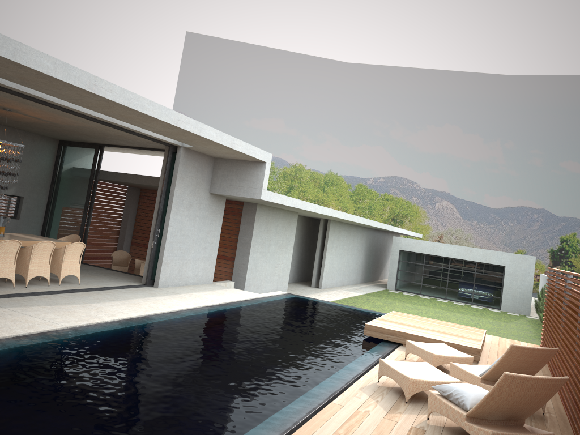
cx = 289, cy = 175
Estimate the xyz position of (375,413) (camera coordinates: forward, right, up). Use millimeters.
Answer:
(5266, 897, -2501)

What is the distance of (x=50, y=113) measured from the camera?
31.6 ft

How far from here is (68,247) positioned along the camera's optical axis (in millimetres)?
9812

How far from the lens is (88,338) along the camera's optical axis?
21.3 ft

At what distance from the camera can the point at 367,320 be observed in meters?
11.2

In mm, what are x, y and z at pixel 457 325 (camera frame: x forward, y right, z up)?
(10716, 3595, -3209)

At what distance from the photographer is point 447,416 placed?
5001 mm

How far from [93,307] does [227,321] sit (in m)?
2.26

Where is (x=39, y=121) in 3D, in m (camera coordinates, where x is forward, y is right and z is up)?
(10.98, -5.50, 1.18)

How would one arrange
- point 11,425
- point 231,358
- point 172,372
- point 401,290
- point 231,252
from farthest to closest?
point 401,290, point 231,252, point 231,358, point 172,372, point 11,425

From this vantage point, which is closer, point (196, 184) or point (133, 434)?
point (133, 434)

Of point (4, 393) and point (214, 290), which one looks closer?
point (4, 393)

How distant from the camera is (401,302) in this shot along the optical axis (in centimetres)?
2097

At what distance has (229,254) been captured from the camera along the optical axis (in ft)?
51.5

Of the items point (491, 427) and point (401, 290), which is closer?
point (491, 427)

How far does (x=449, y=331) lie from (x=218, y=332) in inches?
184

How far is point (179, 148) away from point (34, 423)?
26.7ft

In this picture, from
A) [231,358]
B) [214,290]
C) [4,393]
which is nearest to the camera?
[4,393]

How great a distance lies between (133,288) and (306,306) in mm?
3947

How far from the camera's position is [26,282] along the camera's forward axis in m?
9.01

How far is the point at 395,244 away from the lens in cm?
2633

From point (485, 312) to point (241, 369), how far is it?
61.9 feet

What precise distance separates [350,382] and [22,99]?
22.8 feet
